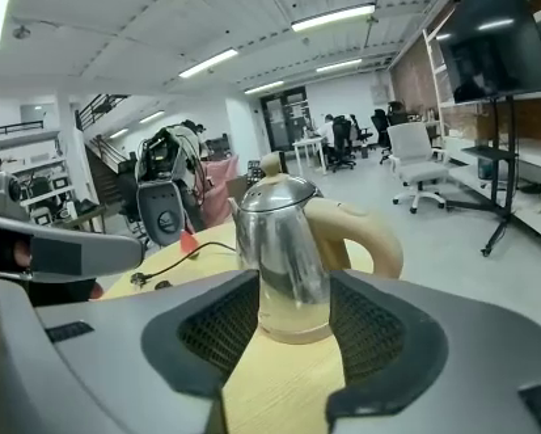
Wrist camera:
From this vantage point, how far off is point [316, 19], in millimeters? 1776 mm
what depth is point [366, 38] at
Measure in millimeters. 3004 mm
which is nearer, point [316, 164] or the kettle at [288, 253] the kettle at [288, 253]
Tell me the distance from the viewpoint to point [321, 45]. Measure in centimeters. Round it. 328 cm
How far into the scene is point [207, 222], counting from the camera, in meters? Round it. 1.78 m
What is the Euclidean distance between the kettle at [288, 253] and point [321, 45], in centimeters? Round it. 505 cm
